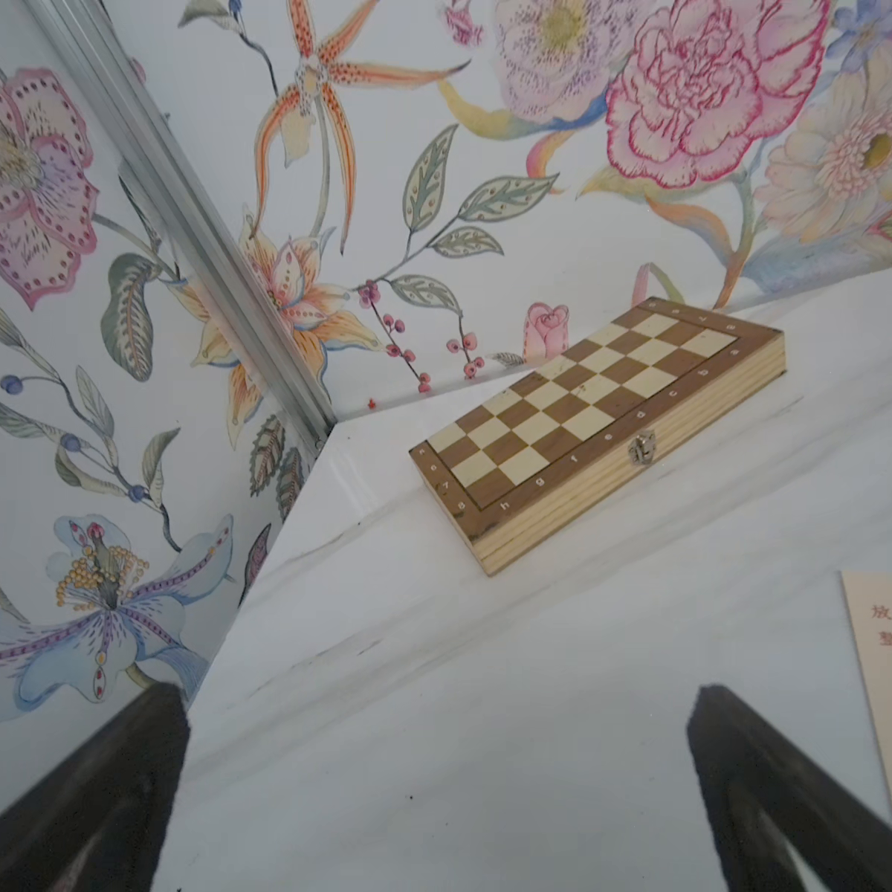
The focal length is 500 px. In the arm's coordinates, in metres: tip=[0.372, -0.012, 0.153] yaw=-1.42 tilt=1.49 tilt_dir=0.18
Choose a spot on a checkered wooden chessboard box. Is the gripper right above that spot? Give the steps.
Checkered wooden chessboard box: pixel (596, 417)
Where the gripper would land: below the picture
Gap right in the picture ≈ 0.063 m
Gap up in the picture ≈ 0.230 m
Picture right, in the arm's axes = (cos(yaw), sin(yaw)) = (cos(-1.42), sin(-1.42)) = (0.150, -0.989)
Picture up, in the arm's axes = (-sin(yaw), cos(yaw)) = (0.989, 0.150)
Move = gap right × picture right + gap up × picture up = 0.063 × (0.150, -0.989) + 0.230 × (0.989, 0.150) = (0.237, -0.028) m
Goal = tip + move = (0.372, -0.012) + (0.237, -0.028) = (0.609, -0.040) m
Length of the move = √(0.237² + (-0.028)²) = 0.239 m
Lined up (within 0.02 m)? 0.239 ≥ 0.02, so no
